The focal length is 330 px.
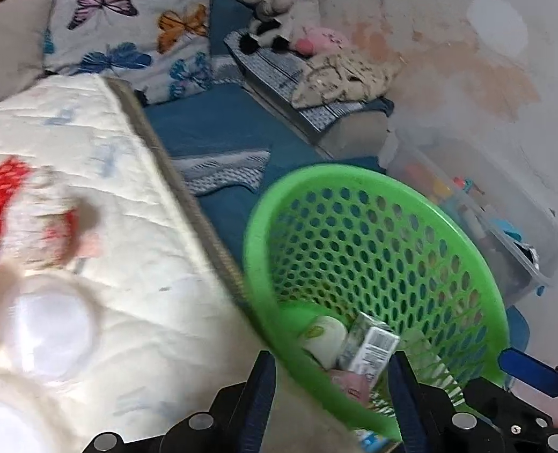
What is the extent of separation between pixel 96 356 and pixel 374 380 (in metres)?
0.307

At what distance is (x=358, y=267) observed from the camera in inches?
16.61

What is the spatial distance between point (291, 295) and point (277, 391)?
0.943 ft

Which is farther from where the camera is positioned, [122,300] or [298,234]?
[298,234]

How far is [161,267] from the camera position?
0.691 ft

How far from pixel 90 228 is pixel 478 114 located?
0.889m

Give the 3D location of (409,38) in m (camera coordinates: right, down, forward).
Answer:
(0.361, -0.590, 0.835)

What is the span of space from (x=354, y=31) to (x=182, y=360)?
115.1cm

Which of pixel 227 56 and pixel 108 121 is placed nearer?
pixel 108 121

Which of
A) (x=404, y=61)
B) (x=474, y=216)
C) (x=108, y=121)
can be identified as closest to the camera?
(x=108, y=121)

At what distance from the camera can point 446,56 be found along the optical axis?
0.759m

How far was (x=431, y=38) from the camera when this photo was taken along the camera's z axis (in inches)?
30.62

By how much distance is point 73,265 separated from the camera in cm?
19.5

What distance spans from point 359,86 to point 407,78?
17.8 cm

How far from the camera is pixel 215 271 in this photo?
0.739 feet

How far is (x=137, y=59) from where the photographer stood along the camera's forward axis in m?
0.868

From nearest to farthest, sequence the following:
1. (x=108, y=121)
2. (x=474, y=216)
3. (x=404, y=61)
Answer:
(x=108, y=121)
(x=474, y=216)
(x=404, y=61)

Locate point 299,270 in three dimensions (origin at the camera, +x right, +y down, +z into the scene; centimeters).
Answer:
(2.7, 5.7, 42.5)

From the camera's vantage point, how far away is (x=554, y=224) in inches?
24.06

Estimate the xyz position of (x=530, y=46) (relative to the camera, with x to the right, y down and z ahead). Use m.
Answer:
(0.581, -0.486, 0.550)

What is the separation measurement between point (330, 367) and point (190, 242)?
0.807 ft

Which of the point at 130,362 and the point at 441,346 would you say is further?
the point at 441,346

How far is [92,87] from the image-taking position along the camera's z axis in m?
0.373
